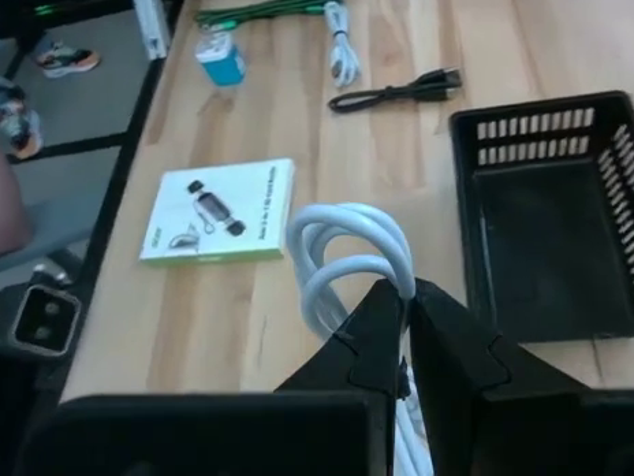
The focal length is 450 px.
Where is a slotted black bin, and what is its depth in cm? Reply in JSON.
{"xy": [570, 222], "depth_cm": 29.8}
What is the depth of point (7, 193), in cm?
61.7
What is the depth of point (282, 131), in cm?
39.9
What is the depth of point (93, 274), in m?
0.365
